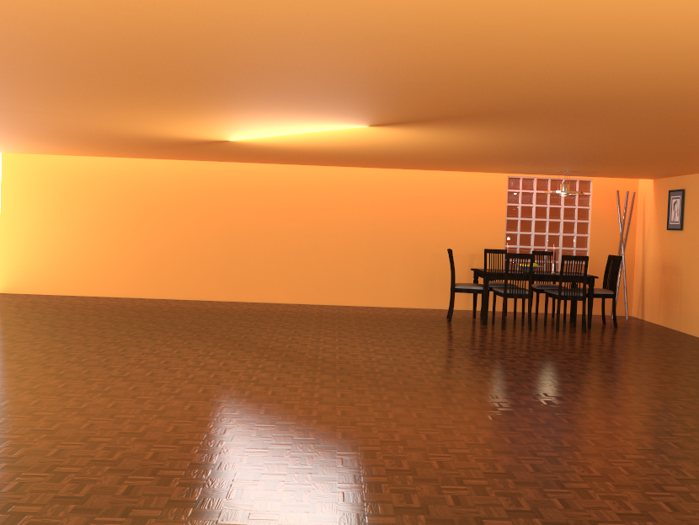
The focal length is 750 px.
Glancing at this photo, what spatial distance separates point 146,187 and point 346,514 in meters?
7.28

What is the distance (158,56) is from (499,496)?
2254 millimetres

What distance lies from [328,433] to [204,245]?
5.96m

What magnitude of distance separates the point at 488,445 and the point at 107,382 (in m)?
2.43

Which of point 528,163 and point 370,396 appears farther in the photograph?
point 528,163

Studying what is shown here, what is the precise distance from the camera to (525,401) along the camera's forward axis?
15.1 feet

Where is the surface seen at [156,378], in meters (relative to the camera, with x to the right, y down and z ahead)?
(-1.25, 0.75, 4.84)

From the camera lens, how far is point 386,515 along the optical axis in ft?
9.00

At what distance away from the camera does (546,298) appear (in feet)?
27.0

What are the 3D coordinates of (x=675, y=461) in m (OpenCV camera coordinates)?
(1.53, 0.93, 3.52)

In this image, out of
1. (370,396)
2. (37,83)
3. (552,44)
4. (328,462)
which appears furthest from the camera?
(370,396)

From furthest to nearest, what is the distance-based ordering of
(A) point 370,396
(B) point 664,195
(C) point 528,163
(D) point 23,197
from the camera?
1. (D) point 23,197
2. (B) point 664,195
3. (C) point 528,163
4. (A) point 370,396

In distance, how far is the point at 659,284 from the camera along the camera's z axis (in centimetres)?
875

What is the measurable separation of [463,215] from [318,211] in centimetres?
183

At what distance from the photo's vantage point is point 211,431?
3719 mm

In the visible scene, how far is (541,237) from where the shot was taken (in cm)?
946

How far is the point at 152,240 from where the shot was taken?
9339mm

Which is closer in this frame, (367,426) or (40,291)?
(367,426)

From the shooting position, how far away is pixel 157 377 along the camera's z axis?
193 inches

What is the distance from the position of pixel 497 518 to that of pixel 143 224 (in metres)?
7.41

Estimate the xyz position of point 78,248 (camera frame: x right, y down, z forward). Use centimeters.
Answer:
(-338, -18, 933)

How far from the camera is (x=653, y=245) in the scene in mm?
8957

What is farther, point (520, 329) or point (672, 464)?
point (520, 329)
